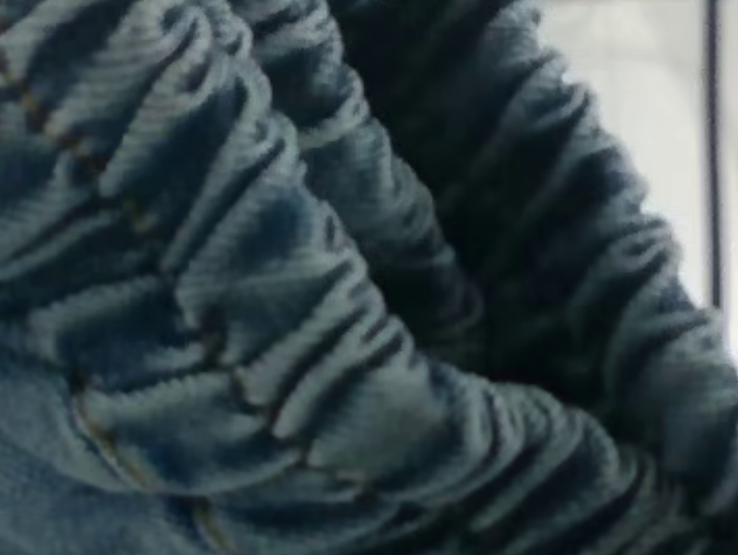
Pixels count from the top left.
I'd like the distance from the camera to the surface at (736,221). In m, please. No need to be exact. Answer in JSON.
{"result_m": 0.49}
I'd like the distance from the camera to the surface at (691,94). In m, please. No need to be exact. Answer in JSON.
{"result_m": 0.48}
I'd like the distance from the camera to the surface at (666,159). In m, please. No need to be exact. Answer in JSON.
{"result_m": 0.47}
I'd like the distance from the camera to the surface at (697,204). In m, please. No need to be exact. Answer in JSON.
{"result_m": 0.48}
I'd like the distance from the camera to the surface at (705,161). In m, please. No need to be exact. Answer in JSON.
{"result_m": 0.48}
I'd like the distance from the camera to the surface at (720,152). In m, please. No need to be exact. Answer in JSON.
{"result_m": 0.49}
